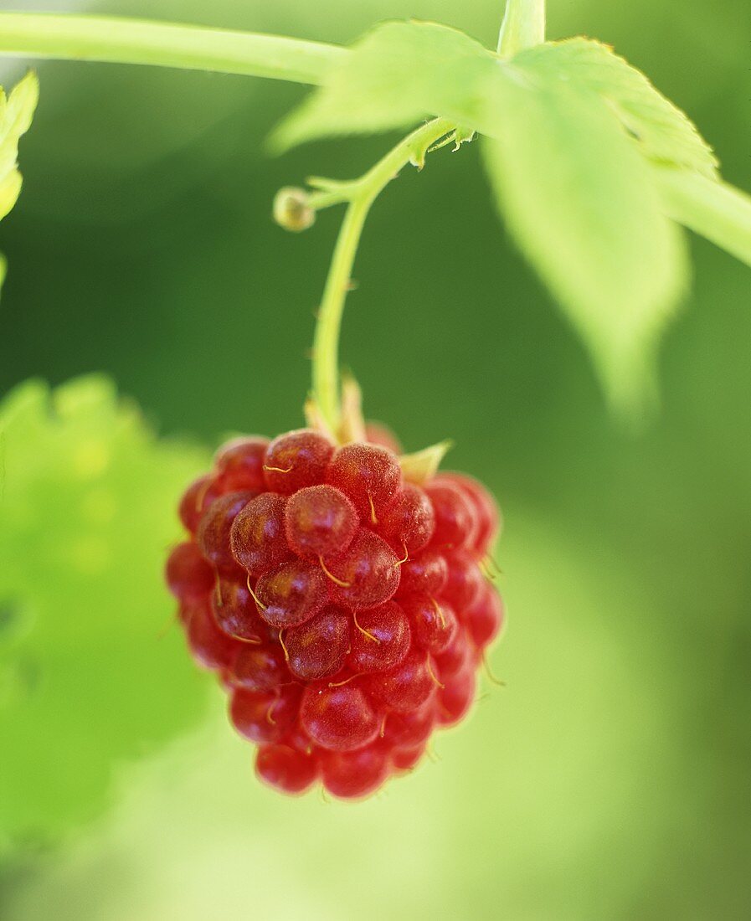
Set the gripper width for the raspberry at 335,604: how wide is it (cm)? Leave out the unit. 1.9
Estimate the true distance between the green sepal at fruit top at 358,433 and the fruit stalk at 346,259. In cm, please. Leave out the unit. 1.2
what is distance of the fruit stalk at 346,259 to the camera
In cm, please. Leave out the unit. 8.5
